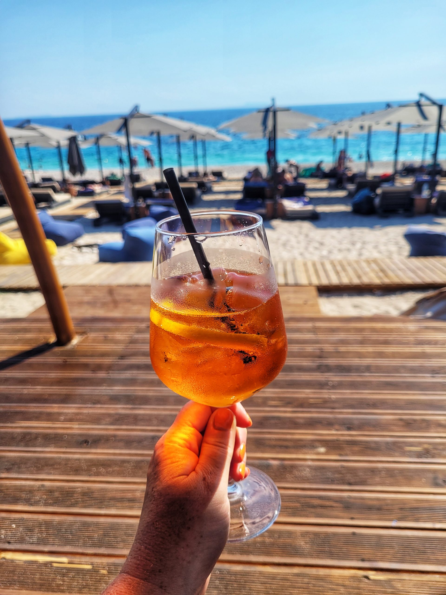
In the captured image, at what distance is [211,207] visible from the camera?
1375 centimetres

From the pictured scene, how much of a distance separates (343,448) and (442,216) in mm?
12362

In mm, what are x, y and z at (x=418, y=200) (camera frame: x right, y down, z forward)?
(5862, -2908, 11828)

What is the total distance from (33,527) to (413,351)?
1.68 m

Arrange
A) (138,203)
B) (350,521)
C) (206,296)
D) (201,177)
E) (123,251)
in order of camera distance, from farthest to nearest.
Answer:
1. (201,177)
2. (138,203)
3. (123,251)
4. (350,521)
5. (206,296)

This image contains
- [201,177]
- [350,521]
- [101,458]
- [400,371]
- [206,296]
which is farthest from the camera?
[201,177]

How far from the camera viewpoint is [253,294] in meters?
0.93

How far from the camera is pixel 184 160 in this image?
163ft

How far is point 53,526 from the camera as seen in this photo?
1.11 metres

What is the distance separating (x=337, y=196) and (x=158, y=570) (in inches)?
648

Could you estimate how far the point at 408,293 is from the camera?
17.0 ft

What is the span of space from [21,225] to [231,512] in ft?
5.35

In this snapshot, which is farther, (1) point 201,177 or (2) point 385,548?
(1) point 201,177

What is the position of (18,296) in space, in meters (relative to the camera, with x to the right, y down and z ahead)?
(-2.95, -0.02, 5.71)

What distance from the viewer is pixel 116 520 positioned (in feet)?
3.60

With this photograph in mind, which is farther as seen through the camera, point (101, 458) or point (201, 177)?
point (201, 177)

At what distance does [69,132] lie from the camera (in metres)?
17.5

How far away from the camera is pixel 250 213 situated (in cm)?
100

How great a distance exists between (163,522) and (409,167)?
2256 centimetres

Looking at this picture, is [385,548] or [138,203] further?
[138,203]

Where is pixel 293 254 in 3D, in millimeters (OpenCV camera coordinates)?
(1535, -927, 8555)

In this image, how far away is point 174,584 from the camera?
30.0 inches

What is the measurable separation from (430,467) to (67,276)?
17.2ft
